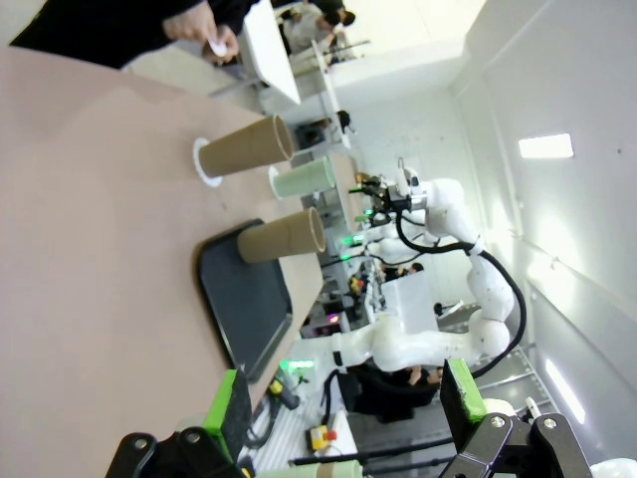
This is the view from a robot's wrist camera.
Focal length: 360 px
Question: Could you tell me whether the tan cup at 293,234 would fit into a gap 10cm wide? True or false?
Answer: true

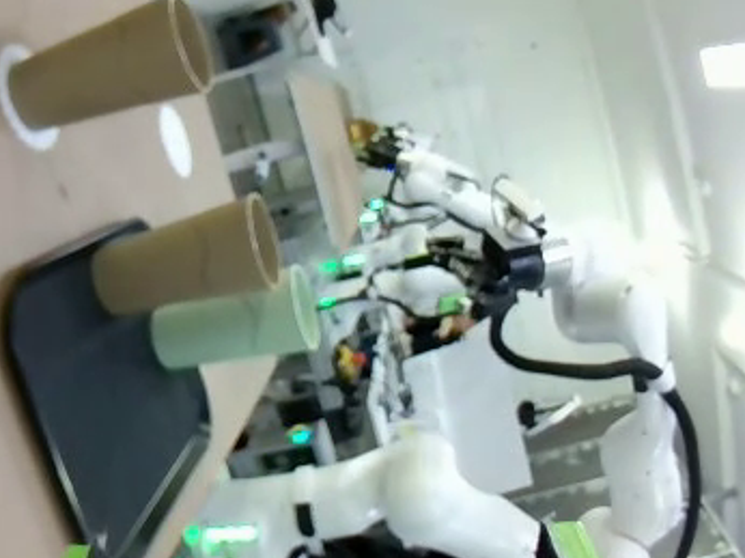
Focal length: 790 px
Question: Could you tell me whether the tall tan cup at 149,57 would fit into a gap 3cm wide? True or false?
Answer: false

